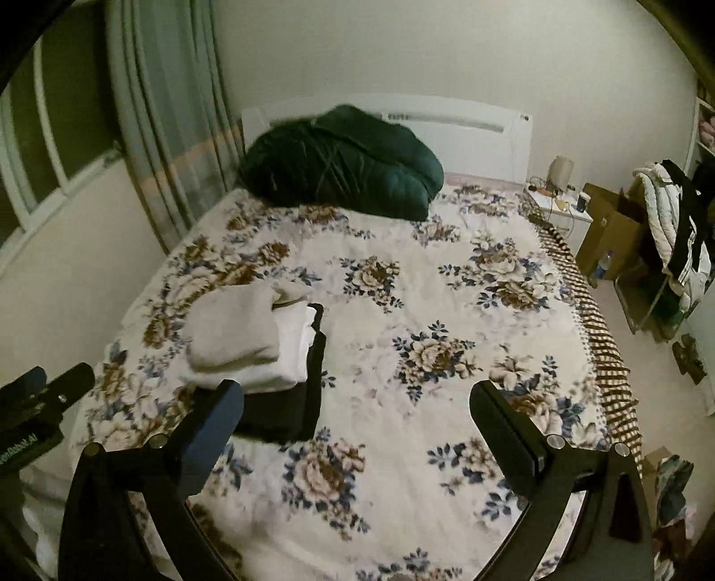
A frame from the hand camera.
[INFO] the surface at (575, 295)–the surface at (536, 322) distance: 13 inches
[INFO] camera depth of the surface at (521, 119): 55 inches
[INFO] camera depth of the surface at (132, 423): 25 inches
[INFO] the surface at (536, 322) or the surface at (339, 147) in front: The surface at (536, 322)
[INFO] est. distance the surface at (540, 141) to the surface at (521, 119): 11 inches
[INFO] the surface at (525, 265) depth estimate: 42 inches
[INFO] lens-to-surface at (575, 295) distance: 36 inches
